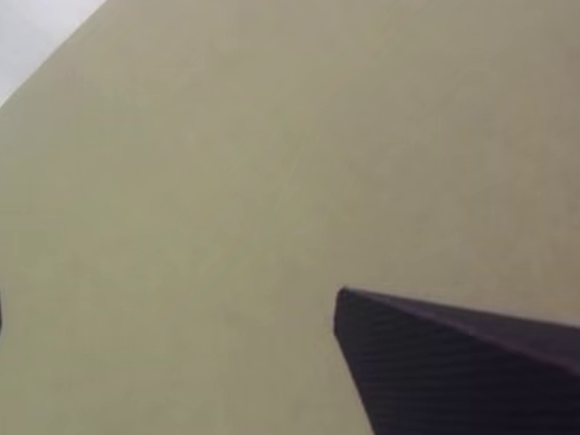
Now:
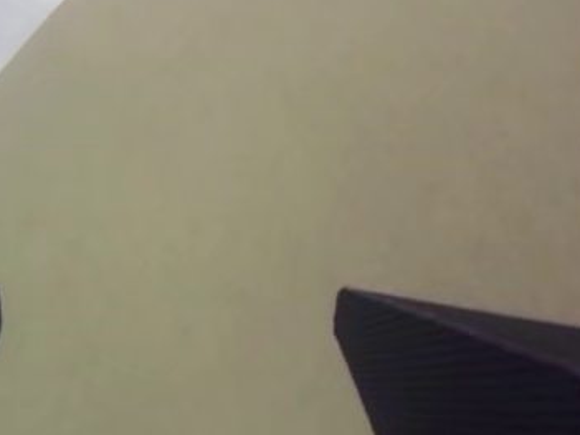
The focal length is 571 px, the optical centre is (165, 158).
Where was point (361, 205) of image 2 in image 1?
[354, 229]
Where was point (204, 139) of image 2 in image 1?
[206, 165]
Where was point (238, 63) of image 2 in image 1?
[240, 94]
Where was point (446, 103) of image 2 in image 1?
[435, 135]
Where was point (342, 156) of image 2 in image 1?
[337, 183]
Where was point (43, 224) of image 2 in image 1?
[47, 241]
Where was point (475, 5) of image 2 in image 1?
[463, 45]
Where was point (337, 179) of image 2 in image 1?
[332, 204]
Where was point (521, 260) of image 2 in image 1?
[503, 279]
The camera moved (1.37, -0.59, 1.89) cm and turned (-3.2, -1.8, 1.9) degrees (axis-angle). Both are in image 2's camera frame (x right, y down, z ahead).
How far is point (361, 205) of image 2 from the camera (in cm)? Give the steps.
Same point in image 1: (354, 229)
Lens distortion: too large to triangulate
Estimated depth ≈ 27.4 cm
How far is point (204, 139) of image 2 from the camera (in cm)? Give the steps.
Same point in image 1: (206, 165)
Lens distortion: small
With the camera's turn undone = (206, 165) rotated by (3.2, 1.8, -1.9) degrees = (224, 131)
Parallax in x = 224 - 204 = 20 px
Pixels from centre = 224 - 165 = 59 px
Depth = (focal length · move right - pixels from centre · move ahead) / parallax = (571 · 1.37 - 59 · 1.89) / 20 = (782.27 - 111.51) / 20 = 670.76 / 20 = 33.5 cm
